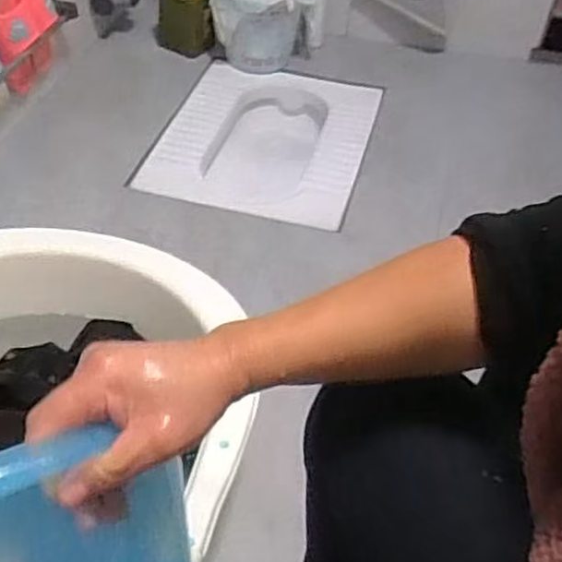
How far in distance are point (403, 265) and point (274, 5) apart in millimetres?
1304

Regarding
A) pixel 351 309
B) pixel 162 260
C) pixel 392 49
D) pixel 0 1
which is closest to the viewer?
pixel 351 309

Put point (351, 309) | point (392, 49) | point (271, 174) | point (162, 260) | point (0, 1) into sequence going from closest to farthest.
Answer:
point (351, 309)
point (162, 260)
point (0, 1)
point (271, 174)
point (392, 49)

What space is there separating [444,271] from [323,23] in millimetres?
1543

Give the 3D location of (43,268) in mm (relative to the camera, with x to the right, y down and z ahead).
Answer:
(-315, -17, 967)

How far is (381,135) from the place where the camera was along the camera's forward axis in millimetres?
1614

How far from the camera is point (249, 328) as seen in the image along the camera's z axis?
0.44 metres

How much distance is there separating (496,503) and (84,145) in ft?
4.24

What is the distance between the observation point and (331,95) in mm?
1767

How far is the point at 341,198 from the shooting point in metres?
1.43

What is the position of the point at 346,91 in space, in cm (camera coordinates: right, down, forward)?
(16.0, -46.1, 176.9)

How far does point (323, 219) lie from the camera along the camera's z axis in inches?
55.11

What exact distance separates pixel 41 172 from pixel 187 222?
0.33m

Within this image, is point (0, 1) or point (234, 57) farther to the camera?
point (234, 57)

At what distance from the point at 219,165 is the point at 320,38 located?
1.594 ft

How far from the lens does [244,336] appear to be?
433mm

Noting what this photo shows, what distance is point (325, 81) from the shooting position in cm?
178.3

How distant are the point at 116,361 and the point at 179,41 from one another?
153.0cm

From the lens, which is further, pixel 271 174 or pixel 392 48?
pixel 392 48

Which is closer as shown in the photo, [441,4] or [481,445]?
[481,445]

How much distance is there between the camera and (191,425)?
1.326 ft

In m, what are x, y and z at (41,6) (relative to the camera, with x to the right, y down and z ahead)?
(-0.463, -0.531, 1.404)

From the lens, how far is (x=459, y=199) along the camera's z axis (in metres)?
1.46
